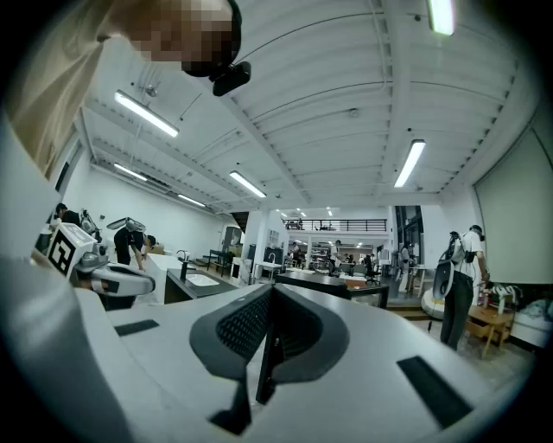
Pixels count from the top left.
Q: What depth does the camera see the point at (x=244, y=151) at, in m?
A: 2.326 metres
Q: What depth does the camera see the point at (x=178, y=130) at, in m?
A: 1.428 metres
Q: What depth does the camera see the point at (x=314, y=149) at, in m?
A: 2.024 metres
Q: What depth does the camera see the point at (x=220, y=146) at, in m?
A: 2.217 metres
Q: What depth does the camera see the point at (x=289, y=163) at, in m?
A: 2.496 metres
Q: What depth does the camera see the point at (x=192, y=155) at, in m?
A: 2.502 metres
